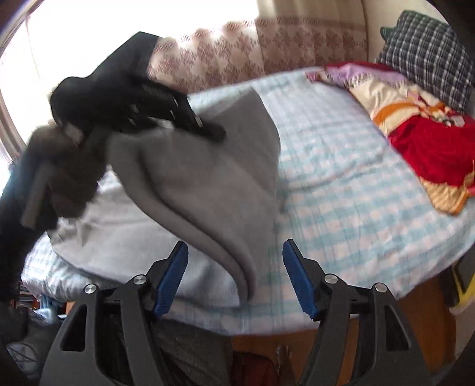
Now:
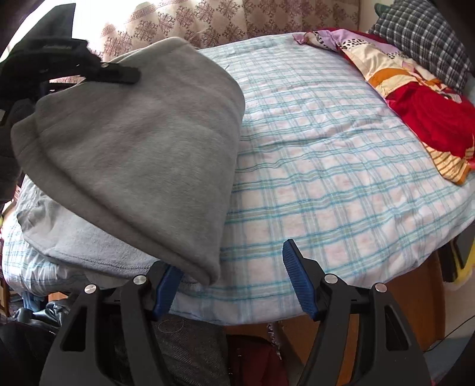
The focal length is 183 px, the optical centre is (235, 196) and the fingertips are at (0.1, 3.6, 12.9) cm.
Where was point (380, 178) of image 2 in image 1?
[370, 219]
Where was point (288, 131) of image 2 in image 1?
[294, 178]
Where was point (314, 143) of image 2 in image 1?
[315, 189]
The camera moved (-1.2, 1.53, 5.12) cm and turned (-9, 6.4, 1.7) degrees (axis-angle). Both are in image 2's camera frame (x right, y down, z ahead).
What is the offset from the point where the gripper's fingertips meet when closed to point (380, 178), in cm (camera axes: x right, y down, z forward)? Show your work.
In image 1: (370, 219)
Lens distortion: too large to triangulate
Depth ~ 16.0 cm
Right of the camera ~ 16.6 cm
Down from the camera ~ -2.1 cm
Offset = (right, down, depth) - fingertips = (16.6, -2.1, 16.0) - (0.1, 3.6, 12.9) = (16.5, -5.7, 3.1) cm
If I closed now, would that point be between the fingertips? no
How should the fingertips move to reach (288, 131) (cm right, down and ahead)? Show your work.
In image 1: (294, 178)
Lens distortion: too large to triangulate
Depth ~ 24.6 cm
Right of the camera ~ 7.7 cm
Down from the camera ~ -9.4 cm
Offset = (right, down, depth) - fingertips = (7.7, -9.4, 24.6) - (0.1, 3.6, 12.9) = (7.6, -13.0, 11.7) cm
If I closed now, would that point be between the fingertips? no
